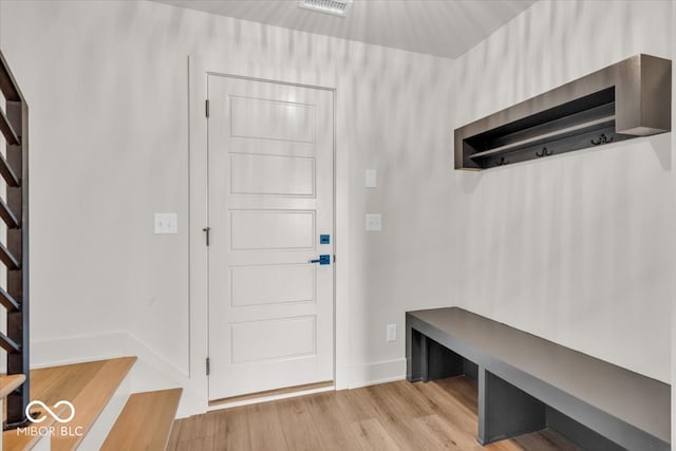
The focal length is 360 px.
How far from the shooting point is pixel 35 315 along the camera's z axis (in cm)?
199

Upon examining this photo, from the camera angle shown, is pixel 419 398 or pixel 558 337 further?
pixel 419 398

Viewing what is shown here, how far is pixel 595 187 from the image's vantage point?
1.86m

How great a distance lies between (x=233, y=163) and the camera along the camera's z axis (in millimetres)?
2371

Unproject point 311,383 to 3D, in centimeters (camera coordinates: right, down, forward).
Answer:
(-19, 113, 255)

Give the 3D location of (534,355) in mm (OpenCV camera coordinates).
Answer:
(1051, 693, 1919)

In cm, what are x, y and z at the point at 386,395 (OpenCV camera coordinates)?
(33, 118, 250)

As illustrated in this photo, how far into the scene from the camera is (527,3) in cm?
221

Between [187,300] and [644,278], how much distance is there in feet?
7.99

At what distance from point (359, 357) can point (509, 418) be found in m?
1.03

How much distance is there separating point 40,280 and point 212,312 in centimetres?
94

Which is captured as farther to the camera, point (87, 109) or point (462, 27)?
point (462, 27)

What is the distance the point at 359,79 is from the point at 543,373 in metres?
2.18

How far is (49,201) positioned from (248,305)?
1.28 m

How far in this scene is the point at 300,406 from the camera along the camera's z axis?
2352mm

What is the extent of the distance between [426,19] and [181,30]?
157 cm

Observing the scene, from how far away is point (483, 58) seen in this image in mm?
2654

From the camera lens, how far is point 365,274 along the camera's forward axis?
2676 mm

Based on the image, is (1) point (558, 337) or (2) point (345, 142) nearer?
(1) point (558, 337)

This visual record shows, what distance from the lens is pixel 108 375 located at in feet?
6.23

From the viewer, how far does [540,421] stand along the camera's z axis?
2.10m
